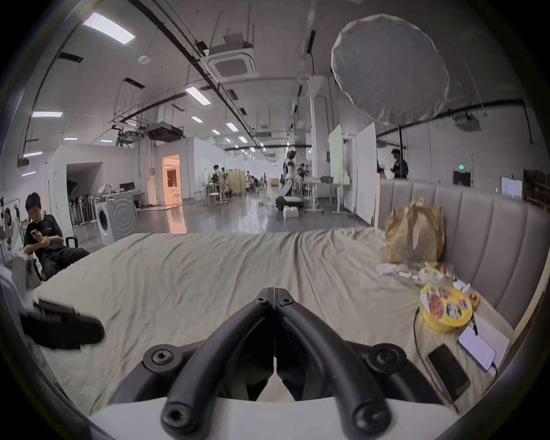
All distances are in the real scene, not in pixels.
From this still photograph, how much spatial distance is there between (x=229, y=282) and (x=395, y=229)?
0.696 metres

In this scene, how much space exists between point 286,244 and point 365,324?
22.95 inches

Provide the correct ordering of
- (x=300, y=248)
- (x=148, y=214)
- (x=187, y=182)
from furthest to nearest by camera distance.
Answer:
1. (x=187, y=182)
2. (x=148, y=214)
3. (x=300, y=248)

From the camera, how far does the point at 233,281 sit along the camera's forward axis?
1.745 feet

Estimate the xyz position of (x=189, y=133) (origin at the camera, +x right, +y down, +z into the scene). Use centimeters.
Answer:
(-400.5, -407.0, 625.3)

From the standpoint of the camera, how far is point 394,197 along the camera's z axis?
805 millimetres

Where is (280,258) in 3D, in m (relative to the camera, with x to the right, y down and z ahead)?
(0.021, 0.167, 0.703)

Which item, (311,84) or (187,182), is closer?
(311,84)

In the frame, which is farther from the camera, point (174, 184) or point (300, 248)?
point (174, 184)

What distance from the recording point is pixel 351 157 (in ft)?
10.990

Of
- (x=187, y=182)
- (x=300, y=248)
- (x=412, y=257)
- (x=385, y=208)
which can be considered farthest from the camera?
(x=187, y=182)

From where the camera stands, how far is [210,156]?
23.284 feet

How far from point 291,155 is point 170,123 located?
18.684ft

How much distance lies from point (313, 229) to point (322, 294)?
7.627 feet

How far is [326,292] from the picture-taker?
0.459m

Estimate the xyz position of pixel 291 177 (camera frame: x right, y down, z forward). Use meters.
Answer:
(0.412, -1.061, 3.966)

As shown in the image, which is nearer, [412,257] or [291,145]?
[412,257]

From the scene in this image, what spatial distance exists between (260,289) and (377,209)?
3.246 ft

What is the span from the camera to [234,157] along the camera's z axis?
22.925 ft

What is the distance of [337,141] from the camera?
3599mm

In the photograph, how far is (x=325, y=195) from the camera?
5.284 meters

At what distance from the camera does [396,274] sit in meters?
0.482

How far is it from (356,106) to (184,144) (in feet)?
24.148
